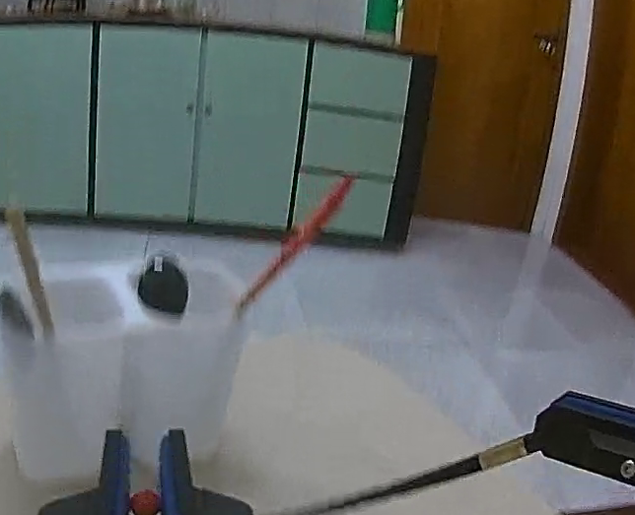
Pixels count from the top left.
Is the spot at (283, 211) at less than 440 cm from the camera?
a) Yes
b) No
a
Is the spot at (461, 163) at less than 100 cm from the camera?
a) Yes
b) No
b
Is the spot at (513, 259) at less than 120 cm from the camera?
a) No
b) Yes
a
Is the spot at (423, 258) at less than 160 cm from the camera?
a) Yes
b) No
b
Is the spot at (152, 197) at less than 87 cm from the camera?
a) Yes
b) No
b
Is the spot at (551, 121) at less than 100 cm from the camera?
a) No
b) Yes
a
